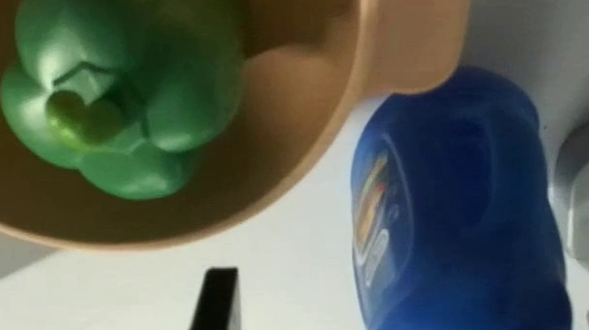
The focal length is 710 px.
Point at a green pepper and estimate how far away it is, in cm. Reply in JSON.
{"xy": [121, 77], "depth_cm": 13.4}
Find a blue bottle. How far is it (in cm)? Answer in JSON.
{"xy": [459, 256], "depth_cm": 15.9}
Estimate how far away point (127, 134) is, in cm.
13.8
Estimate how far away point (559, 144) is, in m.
0.231
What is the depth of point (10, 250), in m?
0.278
